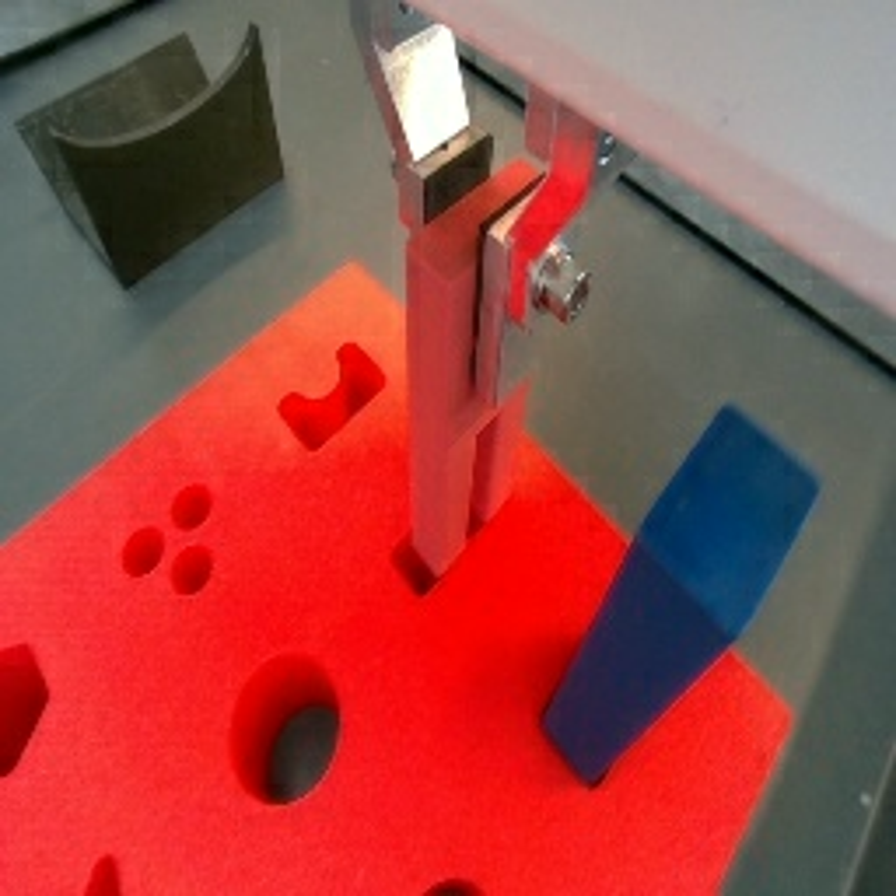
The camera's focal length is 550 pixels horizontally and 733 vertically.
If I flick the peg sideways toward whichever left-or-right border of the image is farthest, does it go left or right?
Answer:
left
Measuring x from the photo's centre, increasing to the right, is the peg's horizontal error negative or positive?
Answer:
positive
